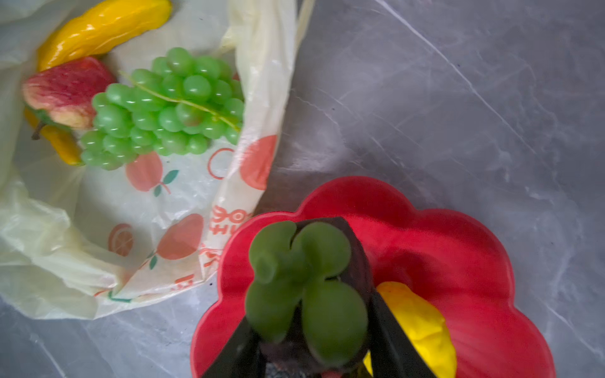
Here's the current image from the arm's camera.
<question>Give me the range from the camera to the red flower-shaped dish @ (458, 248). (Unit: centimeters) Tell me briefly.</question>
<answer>I'd say 16.4 cm.</answer>
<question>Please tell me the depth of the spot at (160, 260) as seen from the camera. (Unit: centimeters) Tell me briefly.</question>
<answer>18.7 cm, roughly.</answer>
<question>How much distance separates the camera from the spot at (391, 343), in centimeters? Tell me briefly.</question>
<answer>Depth: 6.1 cm.</answer>
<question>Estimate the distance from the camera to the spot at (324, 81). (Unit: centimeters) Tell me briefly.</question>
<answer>The camera is 20.8 cm from the spot at (324, 81).</answer>
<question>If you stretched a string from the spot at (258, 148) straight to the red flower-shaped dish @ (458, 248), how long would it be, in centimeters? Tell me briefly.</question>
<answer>Best guess: 16.5 cm.</answer>
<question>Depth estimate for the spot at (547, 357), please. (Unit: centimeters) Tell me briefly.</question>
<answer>14.2 cm, roughly.</answer>
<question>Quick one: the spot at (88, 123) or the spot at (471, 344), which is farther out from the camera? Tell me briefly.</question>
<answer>The more distant is the spot at (88, 123).</answer>
